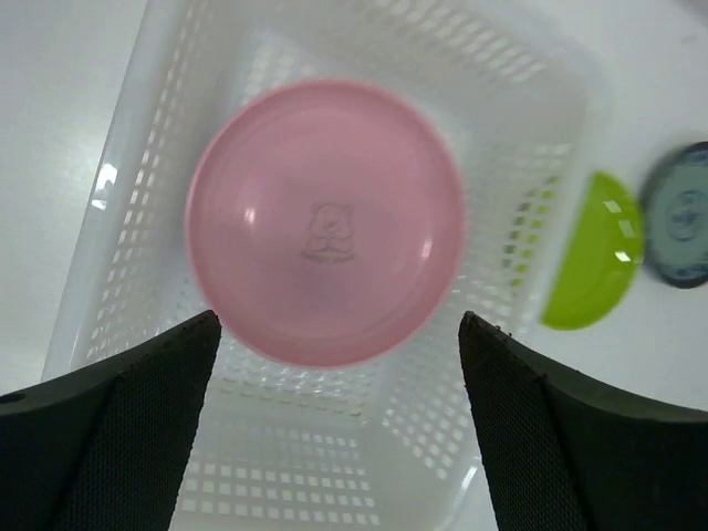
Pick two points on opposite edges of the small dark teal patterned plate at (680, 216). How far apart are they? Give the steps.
Real size ≈ 13.8 cm
Edge pixels: (674, 152), (674, 285)
Size in pixels = 285 - 152 = 133 px
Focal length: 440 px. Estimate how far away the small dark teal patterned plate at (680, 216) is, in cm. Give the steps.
Depth = focal length * real size / size in pixels = 440 * 13.8 / 133 = 45.7 cm
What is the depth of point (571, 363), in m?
0.440
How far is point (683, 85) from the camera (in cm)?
41.9
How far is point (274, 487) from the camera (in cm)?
28.9
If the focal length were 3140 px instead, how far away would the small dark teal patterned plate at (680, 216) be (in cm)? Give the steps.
Depth = focal length * real size / size in pixels = 3140 * 13.8 / 133 = 325.8 cm
